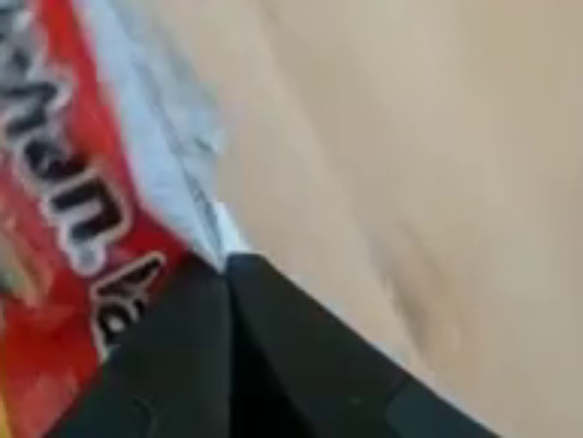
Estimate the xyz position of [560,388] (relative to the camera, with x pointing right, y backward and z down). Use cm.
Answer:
(7.6, -30.6, 4.8)

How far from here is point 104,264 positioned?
109 mm

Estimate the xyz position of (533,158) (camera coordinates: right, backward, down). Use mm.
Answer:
(69, -300, -18)

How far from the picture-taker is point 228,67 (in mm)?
280

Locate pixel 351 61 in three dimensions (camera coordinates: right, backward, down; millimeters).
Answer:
(17, -287, -46)

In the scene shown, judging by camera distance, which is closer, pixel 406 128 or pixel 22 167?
pixel 22 167

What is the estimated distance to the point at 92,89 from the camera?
113 millimetres

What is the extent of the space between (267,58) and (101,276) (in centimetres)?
18.1

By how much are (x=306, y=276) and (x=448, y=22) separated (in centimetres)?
8.4

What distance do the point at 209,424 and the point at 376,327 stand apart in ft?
0.743

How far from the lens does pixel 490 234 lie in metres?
0.299

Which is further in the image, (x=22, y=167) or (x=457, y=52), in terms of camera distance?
(x=457, y=52)

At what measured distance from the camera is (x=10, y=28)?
0.381 ft

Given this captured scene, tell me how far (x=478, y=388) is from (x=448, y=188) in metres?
0.058

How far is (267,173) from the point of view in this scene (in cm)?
28.4

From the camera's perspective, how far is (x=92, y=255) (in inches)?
4.30

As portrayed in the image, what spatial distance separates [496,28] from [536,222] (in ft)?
0.188

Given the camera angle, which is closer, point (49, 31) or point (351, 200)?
point (49, 31)

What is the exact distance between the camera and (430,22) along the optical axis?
0.291m

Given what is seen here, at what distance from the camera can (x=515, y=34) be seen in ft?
0.972

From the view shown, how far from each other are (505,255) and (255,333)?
0.732 feet
